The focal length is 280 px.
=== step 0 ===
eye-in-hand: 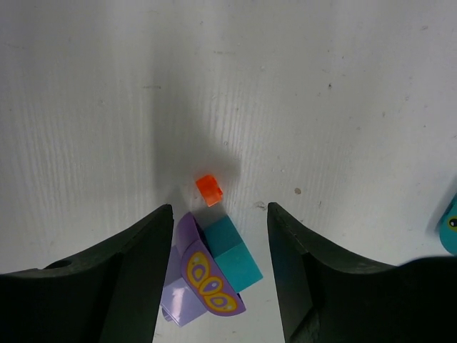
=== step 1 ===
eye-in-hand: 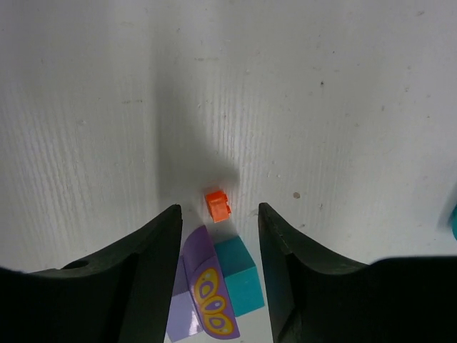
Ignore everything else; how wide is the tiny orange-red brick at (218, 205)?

12 mm

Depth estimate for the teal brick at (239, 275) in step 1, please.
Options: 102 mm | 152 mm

152 mm

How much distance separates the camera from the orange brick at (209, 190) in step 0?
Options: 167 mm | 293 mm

167 mm

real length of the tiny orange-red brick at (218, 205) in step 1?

17 mm

